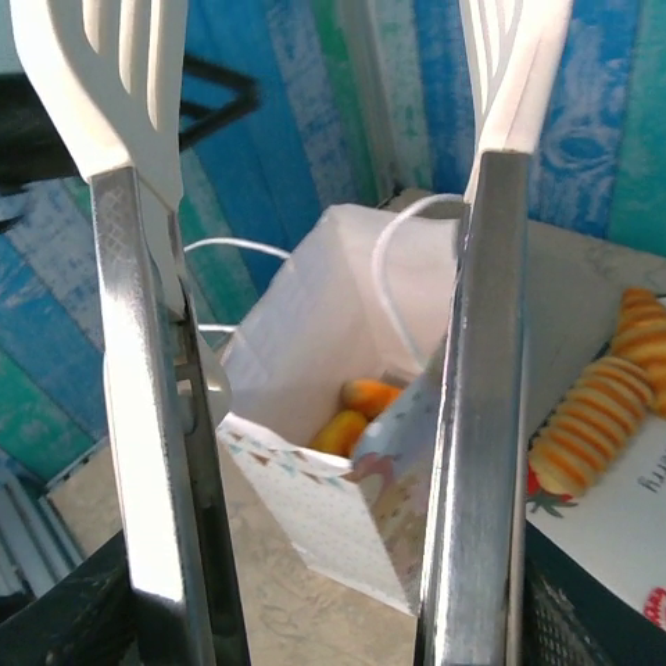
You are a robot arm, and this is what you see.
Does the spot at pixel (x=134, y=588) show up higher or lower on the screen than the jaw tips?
lower

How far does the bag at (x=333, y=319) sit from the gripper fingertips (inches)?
15.2 inches

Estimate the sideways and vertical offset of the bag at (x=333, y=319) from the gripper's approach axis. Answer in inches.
right by 0.3 inches, then down by 5.6 inches

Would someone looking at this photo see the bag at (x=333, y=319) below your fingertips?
no

